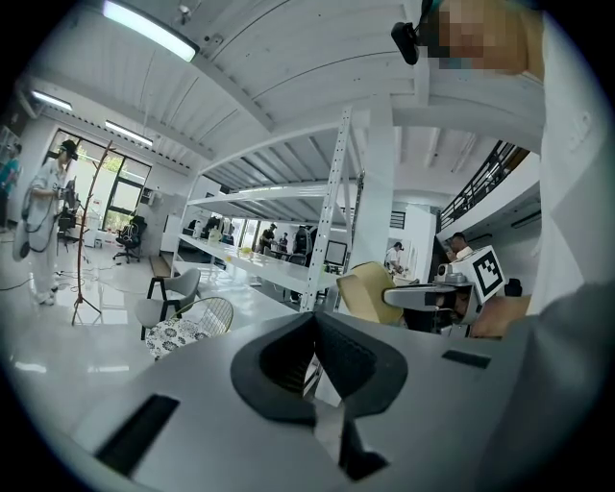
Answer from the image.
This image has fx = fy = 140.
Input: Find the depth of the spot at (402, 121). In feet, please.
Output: 3.6
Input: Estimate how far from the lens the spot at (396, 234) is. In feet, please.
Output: 20.2
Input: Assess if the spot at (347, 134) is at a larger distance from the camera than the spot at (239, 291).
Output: no
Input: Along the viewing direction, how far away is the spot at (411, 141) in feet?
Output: 14.7
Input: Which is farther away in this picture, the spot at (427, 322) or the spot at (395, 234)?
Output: spot at (395, 234)
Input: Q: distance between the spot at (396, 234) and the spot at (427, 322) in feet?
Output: 23.4
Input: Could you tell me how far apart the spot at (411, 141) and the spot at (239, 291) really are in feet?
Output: 24.4
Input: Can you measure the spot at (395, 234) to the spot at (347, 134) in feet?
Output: 22.1
